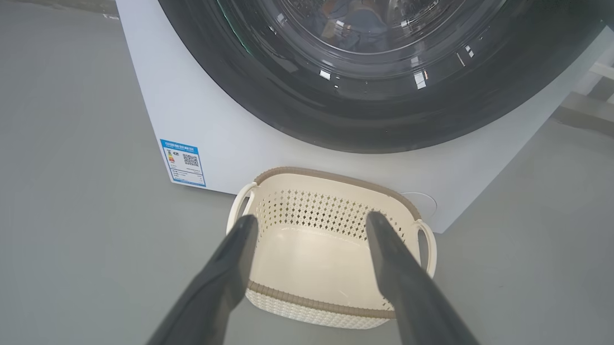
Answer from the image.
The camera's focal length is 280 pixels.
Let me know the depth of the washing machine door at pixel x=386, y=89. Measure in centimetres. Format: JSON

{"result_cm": 34}

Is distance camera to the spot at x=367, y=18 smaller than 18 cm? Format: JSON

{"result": false}

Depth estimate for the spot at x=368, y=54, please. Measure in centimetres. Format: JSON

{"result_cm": 34}

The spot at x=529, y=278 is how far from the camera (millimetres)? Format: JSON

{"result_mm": 534}

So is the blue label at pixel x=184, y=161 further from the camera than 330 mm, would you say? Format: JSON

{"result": true}

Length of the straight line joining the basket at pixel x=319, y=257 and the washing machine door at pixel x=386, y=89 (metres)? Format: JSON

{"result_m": 0.33}

